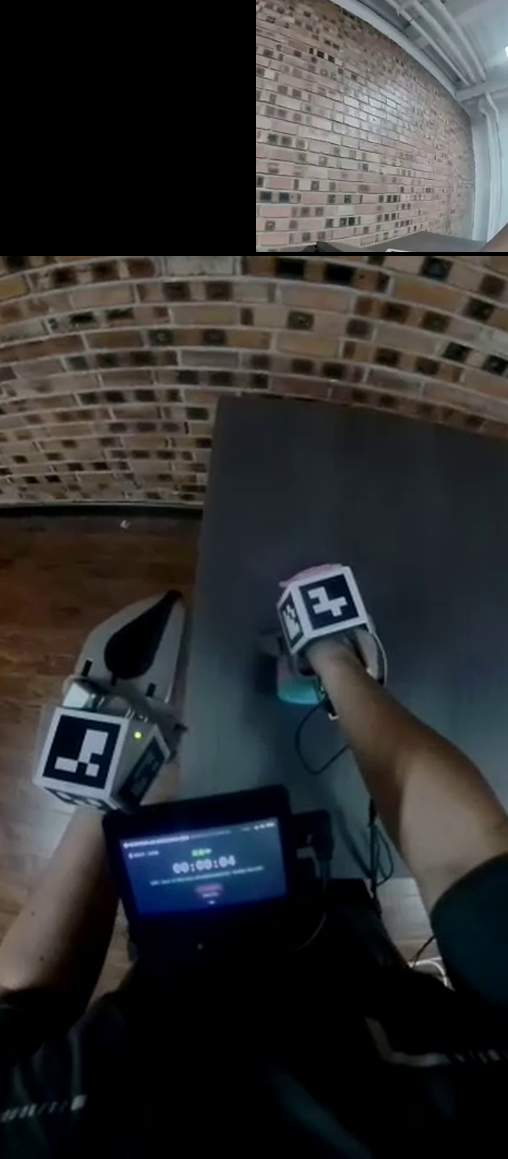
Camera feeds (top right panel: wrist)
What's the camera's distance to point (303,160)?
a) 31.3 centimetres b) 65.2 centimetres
b
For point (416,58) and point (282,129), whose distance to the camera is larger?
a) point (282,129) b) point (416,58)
b
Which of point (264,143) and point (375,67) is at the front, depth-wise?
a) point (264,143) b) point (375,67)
a
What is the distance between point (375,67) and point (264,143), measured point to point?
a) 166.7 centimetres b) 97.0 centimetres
b
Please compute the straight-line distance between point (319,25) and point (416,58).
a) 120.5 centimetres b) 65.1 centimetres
a
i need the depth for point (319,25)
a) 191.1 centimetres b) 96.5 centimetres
b
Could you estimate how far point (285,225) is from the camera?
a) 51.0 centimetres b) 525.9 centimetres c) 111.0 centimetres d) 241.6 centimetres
a
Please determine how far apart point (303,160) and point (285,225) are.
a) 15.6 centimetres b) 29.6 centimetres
b
